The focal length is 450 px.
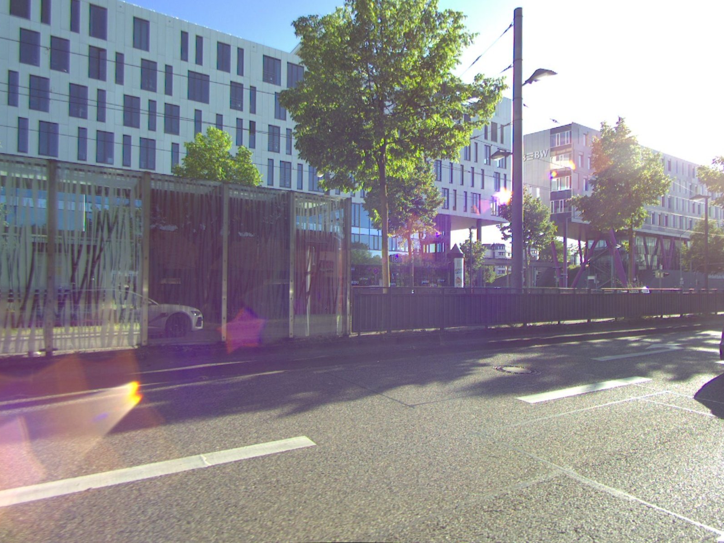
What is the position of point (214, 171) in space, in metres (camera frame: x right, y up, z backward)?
(-5.77, 3.74, -17.26)

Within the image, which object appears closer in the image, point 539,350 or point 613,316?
point 539,350

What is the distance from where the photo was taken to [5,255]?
227 inches

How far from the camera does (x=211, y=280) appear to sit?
7349mm

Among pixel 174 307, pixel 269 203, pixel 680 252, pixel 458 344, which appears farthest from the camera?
pixel 680 252

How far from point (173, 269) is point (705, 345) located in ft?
27.7

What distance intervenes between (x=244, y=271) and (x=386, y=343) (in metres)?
3.11

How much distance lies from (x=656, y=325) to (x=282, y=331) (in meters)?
12.3

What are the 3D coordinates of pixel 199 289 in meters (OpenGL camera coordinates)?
(-2.70, -0.28, -7.30)

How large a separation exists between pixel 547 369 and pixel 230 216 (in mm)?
5896

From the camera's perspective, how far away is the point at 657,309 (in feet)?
50.7

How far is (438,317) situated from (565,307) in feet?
15.9

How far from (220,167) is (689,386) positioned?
1623 cm

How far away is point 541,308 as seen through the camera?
12.0 m

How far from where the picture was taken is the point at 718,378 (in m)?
7.45

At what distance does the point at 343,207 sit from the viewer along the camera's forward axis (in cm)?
865

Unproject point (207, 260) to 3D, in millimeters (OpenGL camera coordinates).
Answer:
(-2578, 179, -7326)

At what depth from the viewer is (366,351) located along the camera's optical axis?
8052mm

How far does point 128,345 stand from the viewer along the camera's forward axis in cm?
671

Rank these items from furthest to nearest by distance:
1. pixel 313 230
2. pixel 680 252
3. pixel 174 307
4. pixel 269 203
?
pixel 680 252 > pixel 313 230 > pixel 269 203 > pixel 174 307

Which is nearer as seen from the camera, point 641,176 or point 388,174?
point 388,174

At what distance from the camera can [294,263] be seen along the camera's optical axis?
8228 millimetres

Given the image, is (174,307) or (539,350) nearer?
(174,307)
